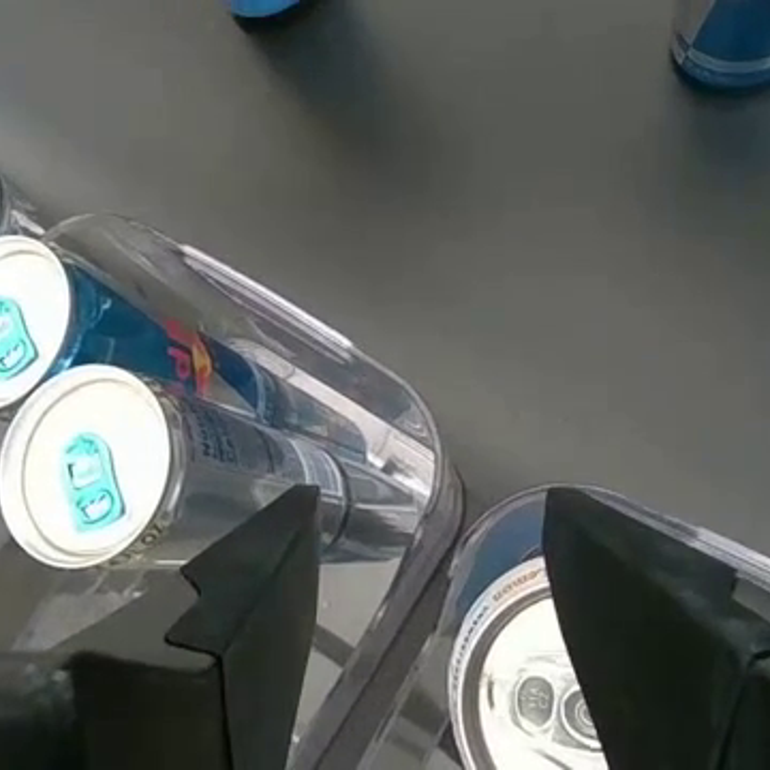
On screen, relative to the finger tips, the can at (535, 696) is lower.
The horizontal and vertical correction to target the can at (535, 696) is 2cm to the right and 5cm down.
